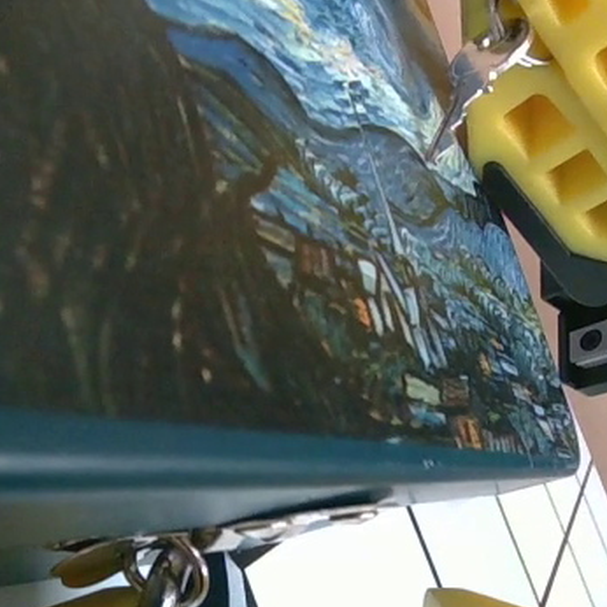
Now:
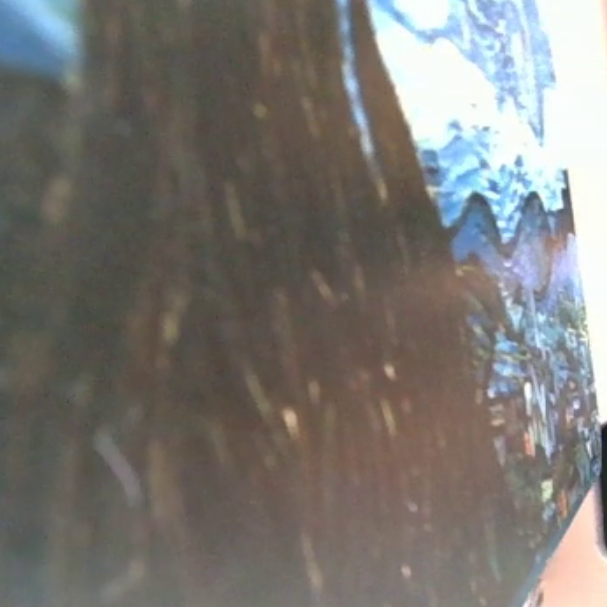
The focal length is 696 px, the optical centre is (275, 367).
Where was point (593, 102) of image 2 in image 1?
hidden
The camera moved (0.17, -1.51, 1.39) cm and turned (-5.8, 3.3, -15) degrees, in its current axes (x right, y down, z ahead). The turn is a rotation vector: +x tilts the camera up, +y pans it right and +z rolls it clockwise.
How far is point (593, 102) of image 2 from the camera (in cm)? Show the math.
In image 1: hidden, so can't triangulate
Depth by eye ≈ 58.2 cm
